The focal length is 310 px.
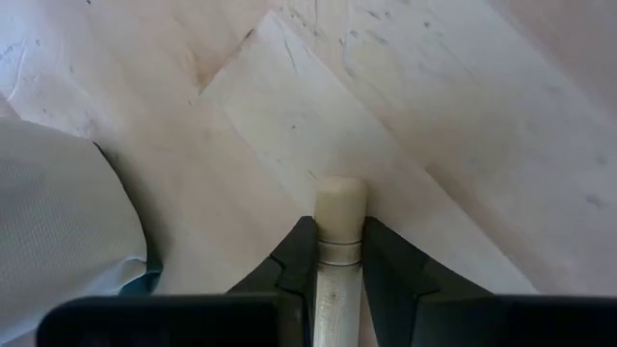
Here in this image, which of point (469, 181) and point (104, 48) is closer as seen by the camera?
point (469, 181)

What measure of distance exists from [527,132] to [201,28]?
91 millimetres

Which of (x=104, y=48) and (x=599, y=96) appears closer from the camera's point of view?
(x=599, y=96)

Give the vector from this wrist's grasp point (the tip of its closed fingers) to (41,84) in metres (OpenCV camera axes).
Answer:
(-0.108, -0.052, 0.002)

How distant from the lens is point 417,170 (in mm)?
77

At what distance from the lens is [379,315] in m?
0.08

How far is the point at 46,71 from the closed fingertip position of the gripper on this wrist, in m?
0.12

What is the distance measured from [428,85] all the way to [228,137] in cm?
5.5

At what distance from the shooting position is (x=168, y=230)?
10.3 centimetres

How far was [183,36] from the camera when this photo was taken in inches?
3.64

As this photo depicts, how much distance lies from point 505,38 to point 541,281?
5.9cm

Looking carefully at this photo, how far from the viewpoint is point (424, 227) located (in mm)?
79

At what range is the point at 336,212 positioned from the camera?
82 mm

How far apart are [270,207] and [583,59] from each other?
0.267ft

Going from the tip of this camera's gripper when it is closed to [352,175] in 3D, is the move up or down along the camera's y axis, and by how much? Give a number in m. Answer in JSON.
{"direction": "up", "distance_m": 0.019}

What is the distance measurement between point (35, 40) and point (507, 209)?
15.9cm

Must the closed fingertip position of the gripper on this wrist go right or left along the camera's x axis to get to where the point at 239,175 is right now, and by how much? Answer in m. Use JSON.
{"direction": "left", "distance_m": 0.031}

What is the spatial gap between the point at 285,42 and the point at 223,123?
2.8 cm

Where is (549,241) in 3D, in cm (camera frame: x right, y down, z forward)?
(5.7, 1.6, 7.4)

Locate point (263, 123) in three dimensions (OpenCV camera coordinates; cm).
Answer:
(-1.3, -1.4, 8.6)

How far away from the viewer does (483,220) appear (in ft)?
0.24

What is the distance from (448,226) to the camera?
3.02 inches

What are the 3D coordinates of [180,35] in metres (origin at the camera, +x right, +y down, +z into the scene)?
(-0.039, -0.042, 0.093)

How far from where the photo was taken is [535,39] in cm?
6.8
